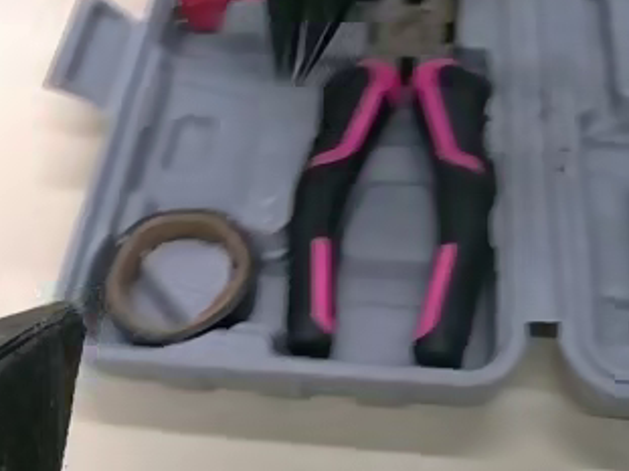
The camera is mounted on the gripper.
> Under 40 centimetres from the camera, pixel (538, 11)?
Yep.
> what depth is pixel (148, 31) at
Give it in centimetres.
25.8 centimetres.
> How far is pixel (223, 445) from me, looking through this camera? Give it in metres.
0.200 metres.
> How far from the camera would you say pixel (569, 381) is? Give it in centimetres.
20.0 centimetres.
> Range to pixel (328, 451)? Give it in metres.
0.196 metres.
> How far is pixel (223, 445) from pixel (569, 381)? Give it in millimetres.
88 millimetres.
